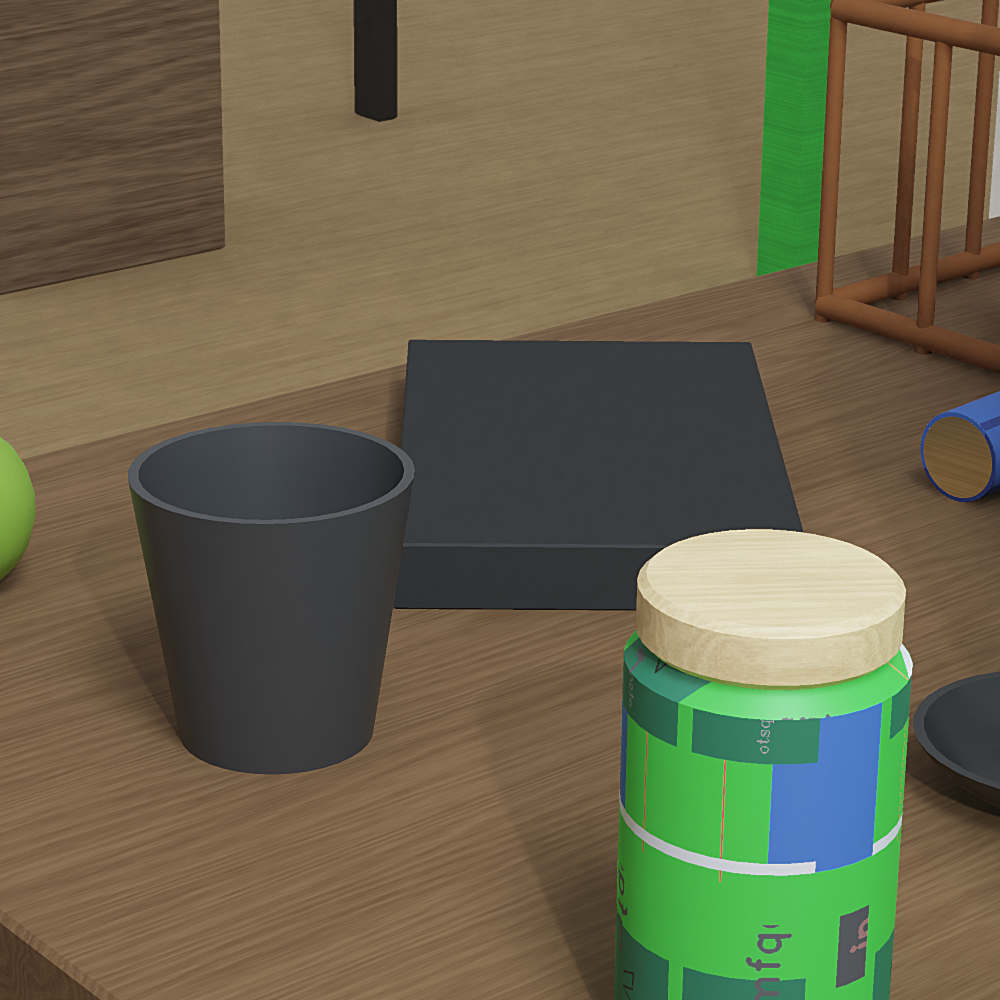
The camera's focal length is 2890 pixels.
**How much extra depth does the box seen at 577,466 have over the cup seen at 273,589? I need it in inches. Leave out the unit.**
7.8

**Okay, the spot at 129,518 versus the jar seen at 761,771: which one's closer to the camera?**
jar seen at 761,771

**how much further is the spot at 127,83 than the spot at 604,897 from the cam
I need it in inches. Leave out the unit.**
104.4

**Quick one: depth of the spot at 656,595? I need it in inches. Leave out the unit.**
25.1

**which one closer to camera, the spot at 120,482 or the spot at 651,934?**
spot at 651,934

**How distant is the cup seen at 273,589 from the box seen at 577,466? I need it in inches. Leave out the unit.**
8.7

